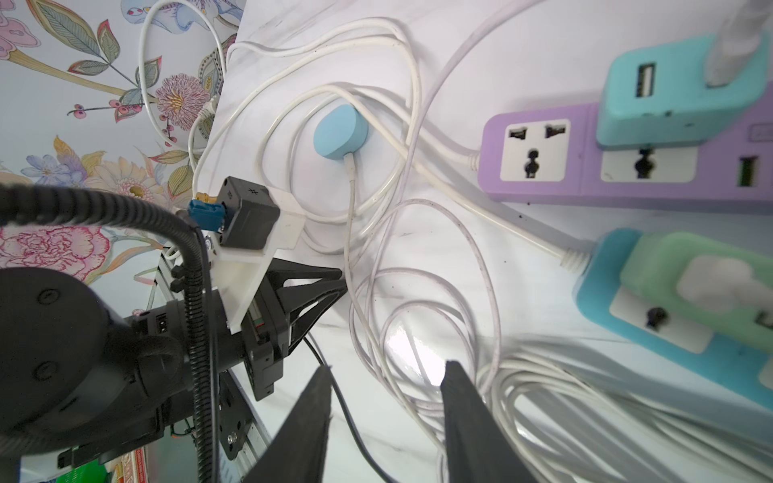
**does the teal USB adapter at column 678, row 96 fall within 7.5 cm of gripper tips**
no

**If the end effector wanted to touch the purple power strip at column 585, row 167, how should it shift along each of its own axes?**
11.1 cm right, 5.2 cm up, 8.3 cm forward

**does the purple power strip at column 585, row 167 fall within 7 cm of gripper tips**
no

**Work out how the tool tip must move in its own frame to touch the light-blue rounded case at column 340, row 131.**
3.9 cm left, 5.1 cm up, 22.0 cm forward

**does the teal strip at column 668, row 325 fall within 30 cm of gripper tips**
yes

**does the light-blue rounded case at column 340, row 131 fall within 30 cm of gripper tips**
yes

